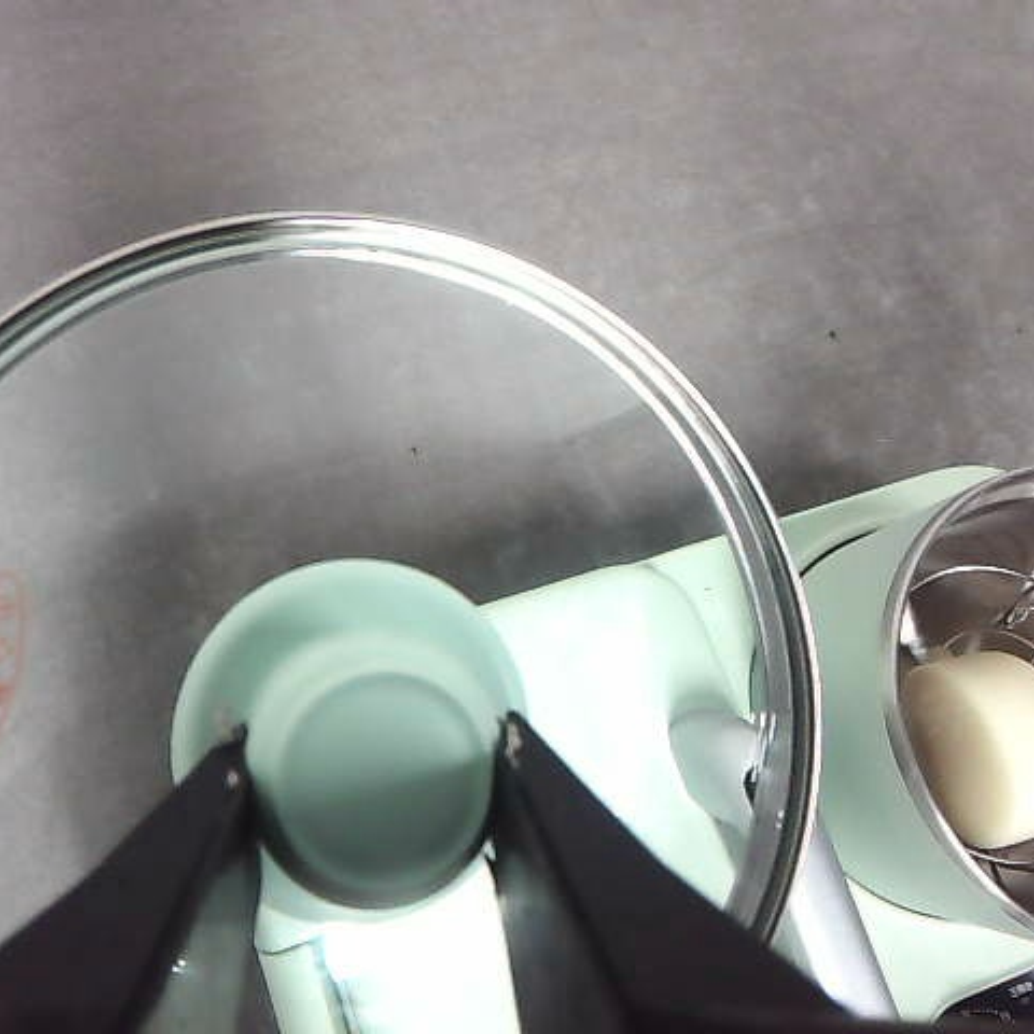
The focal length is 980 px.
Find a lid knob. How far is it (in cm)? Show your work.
Location: (375, 759)
Opposite edges: (298, 883), (386, 563)
Apparent size = √((386 − 298)² + (883 − 563)²) = 332 px
Real size ≈ 3.7 cm
Depth = focal length × real size / apparent size = 980 × 3.7 / 332 = 10.9 cm
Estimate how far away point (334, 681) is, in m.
0.104
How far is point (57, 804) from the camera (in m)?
0.401
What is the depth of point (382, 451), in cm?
45.5
